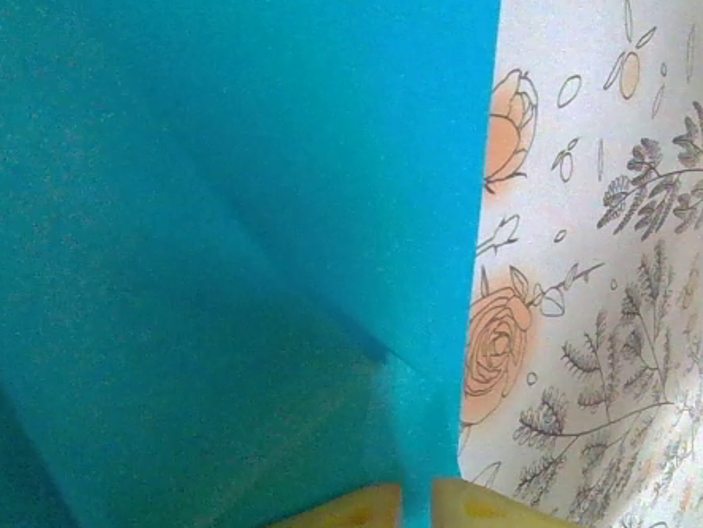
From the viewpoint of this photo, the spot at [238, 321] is 2.6 inches away.
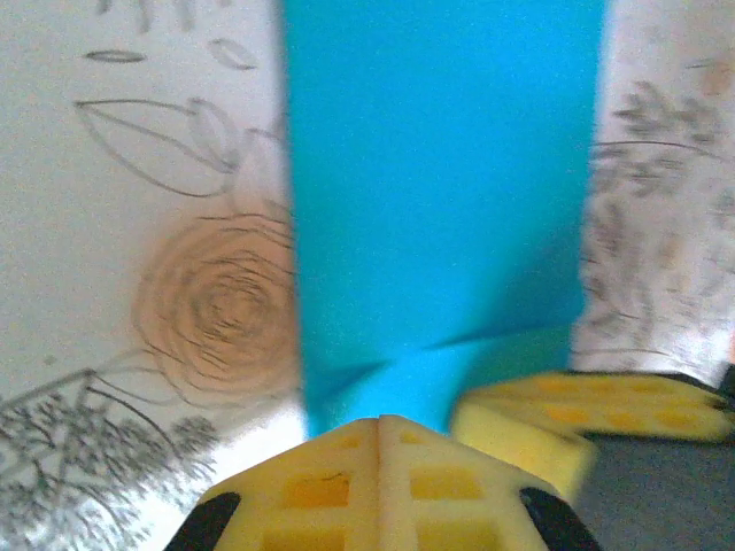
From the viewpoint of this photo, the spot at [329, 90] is 3.5 inches away.
